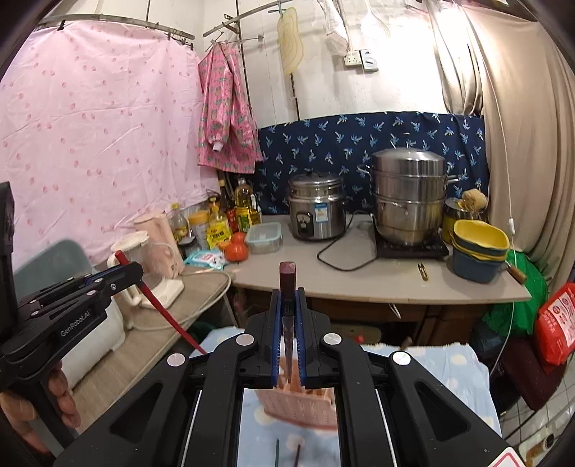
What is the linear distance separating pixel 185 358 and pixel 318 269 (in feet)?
2.295

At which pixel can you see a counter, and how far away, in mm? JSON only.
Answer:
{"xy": [377, 284], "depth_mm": 630}

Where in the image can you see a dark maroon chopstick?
(288, 277)

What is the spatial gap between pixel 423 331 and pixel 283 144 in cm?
108.2

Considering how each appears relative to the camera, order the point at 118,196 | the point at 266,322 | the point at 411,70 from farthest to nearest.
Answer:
1. the point at 411,70
2. the point at 118,196
3. the point at 266,322

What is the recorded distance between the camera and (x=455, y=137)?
2.380 feet

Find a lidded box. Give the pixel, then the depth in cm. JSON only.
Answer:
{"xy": [264, 237], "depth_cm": 88.9}

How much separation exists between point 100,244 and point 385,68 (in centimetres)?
147.0

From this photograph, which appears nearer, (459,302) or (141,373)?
(141,373)

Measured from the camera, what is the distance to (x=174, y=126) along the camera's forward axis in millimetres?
873

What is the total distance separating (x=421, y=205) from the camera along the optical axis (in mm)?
622

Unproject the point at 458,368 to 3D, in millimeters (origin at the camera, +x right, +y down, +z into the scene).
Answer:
(365, 274, 317)

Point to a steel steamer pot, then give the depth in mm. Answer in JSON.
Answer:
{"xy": [408, 196], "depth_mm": 627}

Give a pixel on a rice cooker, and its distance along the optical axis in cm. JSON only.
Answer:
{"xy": [316, 207], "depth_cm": 85.0}

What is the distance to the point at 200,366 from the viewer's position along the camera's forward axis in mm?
66

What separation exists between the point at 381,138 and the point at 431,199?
17.20 inches

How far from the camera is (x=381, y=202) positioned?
715 millimetres

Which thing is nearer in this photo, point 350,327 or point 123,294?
point 123,294

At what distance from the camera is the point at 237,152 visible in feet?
3.543

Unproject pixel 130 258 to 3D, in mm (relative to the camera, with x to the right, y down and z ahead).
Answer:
(-470, 50, 541)

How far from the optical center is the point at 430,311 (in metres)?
0.678

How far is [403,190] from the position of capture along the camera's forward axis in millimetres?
630

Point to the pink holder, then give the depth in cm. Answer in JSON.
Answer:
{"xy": [298, 408], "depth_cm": 27.9}
